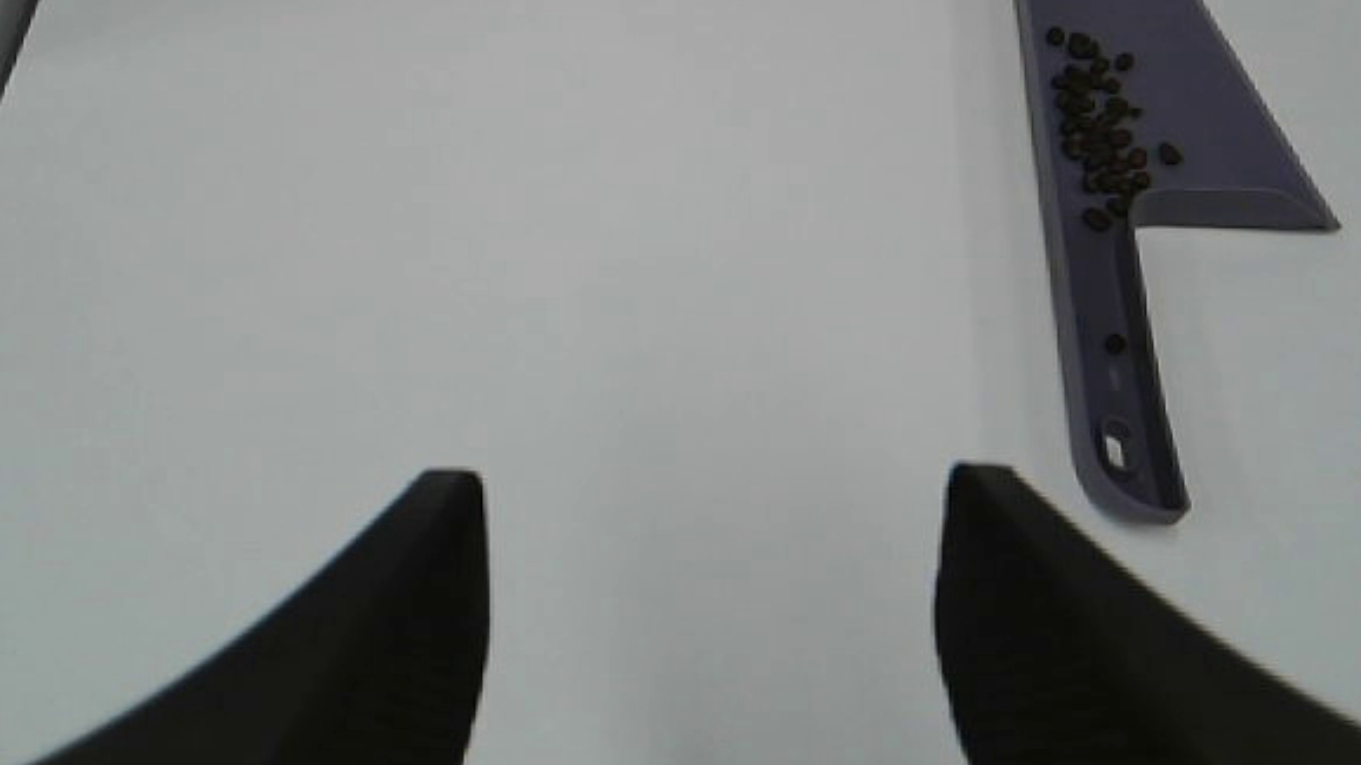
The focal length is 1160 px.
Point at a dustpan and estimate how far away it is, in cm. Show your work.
Position in the image: (1136, 62)
Edges: (1041, 222), (1314, 187)
Apparent size = sqrt((1314 - 1041)**2 + (222 - 187)**2) = 275 px
True size ~ 12.0 cm
Distance from the camera = focal length * true size / apparent size = 1160 * 12.0 / 275 = 50.6 cm
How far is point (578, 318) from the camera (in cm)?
45.6
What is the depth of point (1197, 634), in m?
0.09
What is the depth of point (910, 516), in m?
0.40
